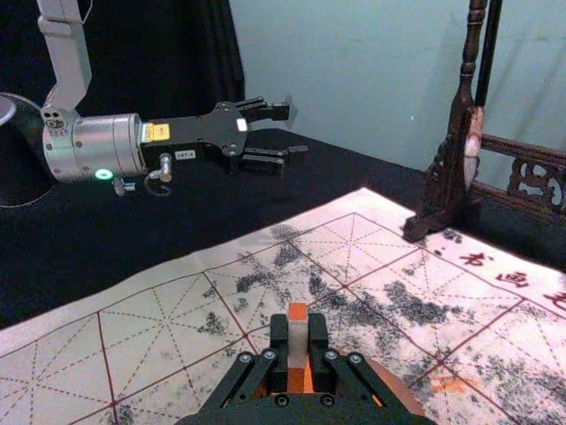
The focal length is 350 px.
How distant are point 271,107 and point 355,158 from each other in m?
0.28

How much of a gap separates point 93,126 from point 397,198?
35.4cm

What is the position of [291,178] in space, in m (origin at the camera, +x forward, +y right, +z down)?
(0.554, 0.017, -0.055)

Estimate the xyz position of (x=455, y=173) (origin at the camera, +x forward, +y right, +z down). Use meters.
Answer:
(0.346, 0.174, -0.039)

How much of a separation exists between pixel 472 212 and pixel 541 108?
0.13 meters

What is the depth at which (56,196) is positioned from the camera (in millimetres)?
585

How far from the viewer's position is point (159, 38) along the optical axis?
31.76 inches

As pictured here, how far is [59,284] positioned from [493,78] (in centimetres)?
53.3

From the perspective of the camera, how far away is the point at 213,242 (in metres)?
0.41

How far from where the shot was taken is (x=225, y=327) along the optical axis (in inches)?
11.20

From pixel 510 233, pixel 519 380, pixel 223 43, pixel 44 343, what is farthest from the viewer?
pixel 223 43

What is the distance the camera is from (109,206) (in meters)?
0.52

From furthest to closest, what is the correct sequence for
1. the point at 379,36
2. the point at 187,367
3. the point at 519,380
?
1. the point at 379,36
2. the point at 187,367
3. the point at 519,380

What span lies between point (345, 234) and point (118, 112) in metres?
0.68

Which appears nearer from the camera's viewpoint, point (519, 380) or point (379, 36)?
point (519, 380)

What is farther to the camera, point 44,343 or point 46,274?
point 46,274

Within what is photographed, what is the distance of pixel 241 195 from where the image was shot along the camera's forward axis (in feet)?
1.70

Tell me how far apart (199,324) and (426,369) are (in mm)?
176

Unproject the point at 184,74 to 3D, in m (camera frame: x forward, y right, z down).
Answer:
(0.864, -0.240, -0.344)

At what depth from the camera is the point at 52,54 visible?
23.9 centimetres

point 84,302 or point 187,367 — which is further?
point 84,302

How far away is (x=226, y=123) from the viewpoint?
1.090 ft

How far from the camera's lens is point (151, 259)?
0.38 m
